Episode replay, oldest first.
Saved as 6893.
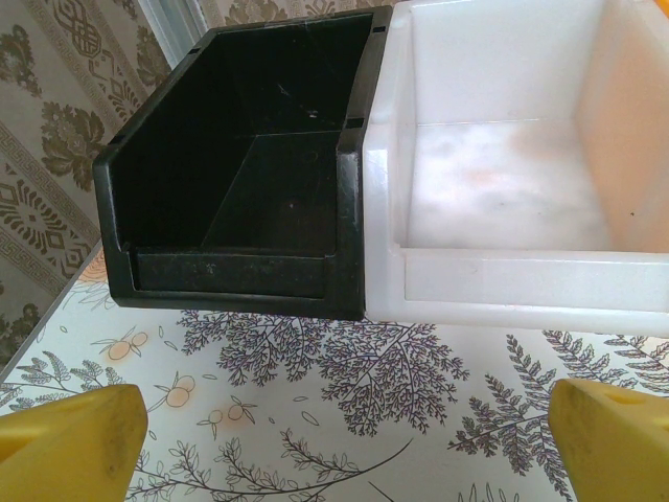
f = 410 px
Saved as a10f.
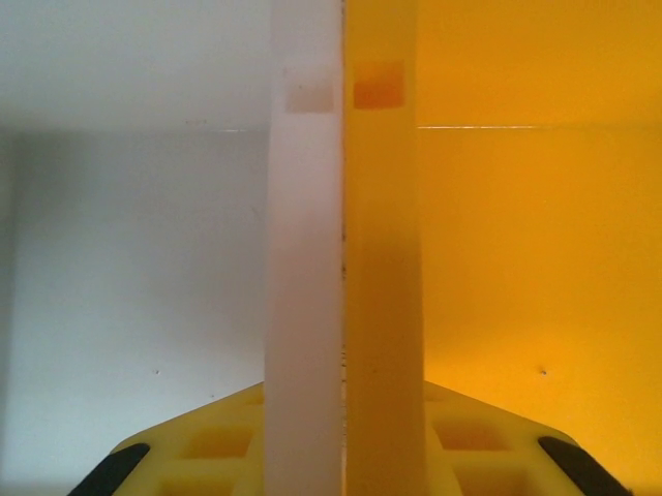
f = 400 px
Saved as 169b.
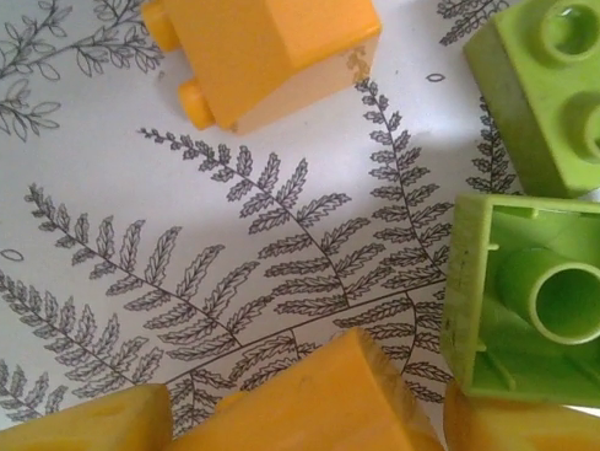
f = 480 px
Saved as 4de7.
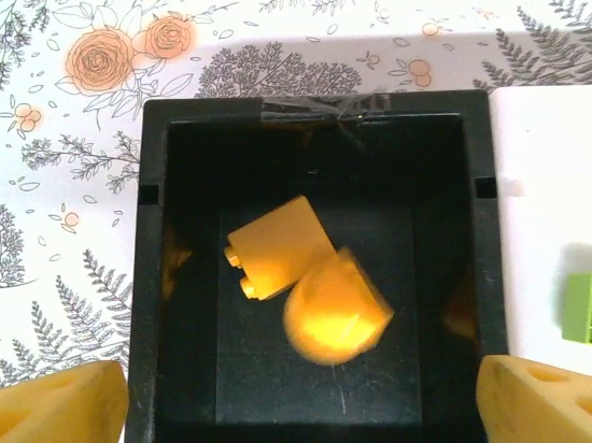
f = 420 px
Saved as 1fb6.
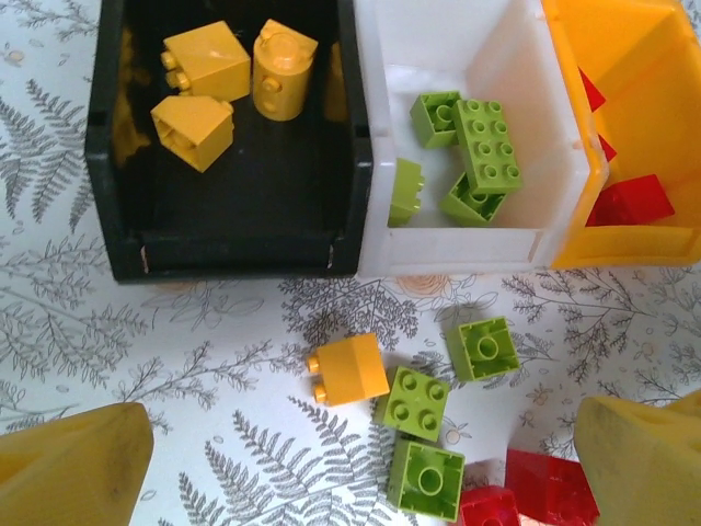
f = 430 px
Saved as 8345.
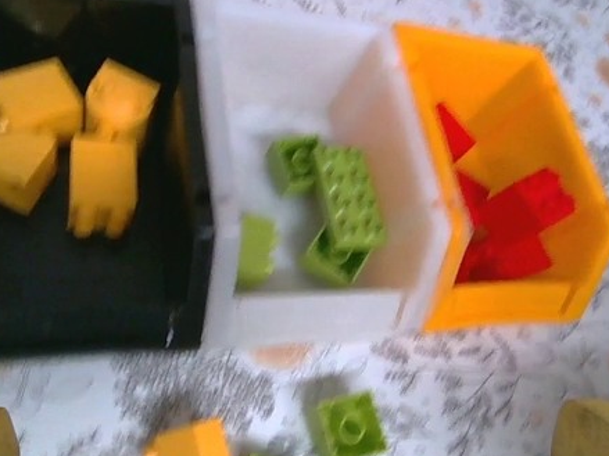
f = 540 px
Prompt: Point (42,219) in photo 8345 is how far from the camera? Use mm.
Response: about 278 mm

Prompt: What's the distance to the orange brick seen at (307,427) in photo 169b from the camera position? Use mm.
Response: about 71 mm

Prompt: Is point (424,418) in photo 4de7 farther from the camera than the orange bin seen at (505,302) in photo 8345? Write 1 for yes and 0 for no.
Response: 0

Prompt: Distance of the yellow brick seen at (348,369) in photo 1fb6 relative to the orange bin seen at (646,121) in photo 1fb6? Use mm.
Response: about 289 mm

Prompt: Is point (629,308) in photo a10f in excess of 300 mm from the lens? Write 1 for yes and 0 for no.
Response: 0

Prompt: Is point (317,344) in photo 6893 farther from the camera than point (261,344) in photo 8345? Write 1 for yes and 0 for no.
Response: 0

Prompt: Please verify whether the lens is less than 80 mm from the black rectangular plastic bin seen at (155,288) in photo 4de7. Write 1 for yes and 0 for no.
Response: 0

